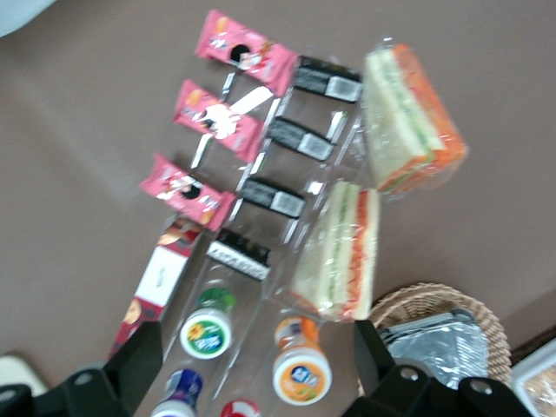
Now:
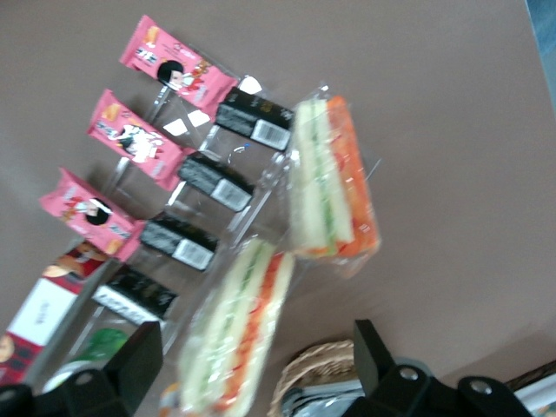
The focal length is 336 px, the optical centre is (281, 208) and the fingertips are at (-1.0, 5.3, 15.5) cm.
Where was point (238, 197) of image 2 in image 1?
[321, 148]
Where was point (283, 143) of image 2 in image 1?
[354, 95]
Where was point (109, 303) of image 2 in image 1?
[220, 257]
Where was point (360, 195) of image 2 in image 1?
[441, 116]
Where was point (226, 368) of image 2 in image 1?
[345, 280]
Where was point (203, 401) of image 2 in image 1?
[334, 305]
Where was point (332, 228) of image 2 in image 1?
[426, 141]
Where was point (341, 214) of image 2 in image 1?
[430, 131]
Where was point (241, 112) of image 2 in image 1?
[316, 72]
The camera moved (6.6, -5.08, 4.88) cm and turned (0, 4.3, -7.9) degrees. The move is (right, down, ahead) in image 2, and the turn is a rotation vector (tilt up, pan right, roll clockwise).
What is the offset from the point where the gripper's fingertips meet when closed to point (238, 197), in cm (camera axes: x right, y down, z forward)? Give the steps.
In image 1: (321, 148)
Lens distortion: small
Corrected for the turn = (321, 148) rotated by (0, -4.3, 7.9) degrees = (303, 153)
Shift in x = 303 - 238 = 65 px
Pixels from centre = 303 - 281 = 22 px
Depth = (focal length * move right - pixels from centre * move ahead) / shift = (336 * 6.6 - 22 * 4.88) / 65 = (2217.6 - 107.36) / 65 = 2110.24 / 65 = 32.5 cm
Right of the camera = (x - centre x) * depth / focal length = (238 - 281) * 32.5 / 336 = -4.2 cm
Down from the camera = (y - centre y) * depth / focal length = (197 - 208) * 32.5 / 336 = -1.1 cm
Offset = (right, down, depth) - fingertips = (-4.2, -1.1, 32.5) - (-1.0, 5.3, 15.5) = (-3.2, -6.4, 17.0) cm
Between the fingers? no
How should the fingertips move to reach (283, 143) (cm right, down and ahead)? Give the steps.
In image 1: (354, 95)
Lens distortion: small
Corrected for the turn = (354, 95) rotated by (0, -4.3, 7.9) degrees = (343, 106)
Shift in x = 343 - 283 = 60 px
Pixels from centre = 343 - 281 = 62 px
Depth = (focal length * move right - pixels from centre * move ahead) / shift = (336 * 6.6 - 62 * 4.88) / 60 = (2217.6 - 302.56) / 60 = 1915.04 / 60 = 31.9 cm
Right of the camera = (x - centre x) * depth / focal length = (283 - 281) * 31.9 / 336 = 0.2 cm
Down from the camera = (y - centre y) * depth / focal length = (143 - 208) * 31.9 / 336 = -6.2 cm
Offset = (right, down, depth) - fingertips = (0.2, -6.2, 31.9) - (-1.0, 5.3, 15.5) = (1.2, -11.5, 16.4) cm
Between the fingers? no
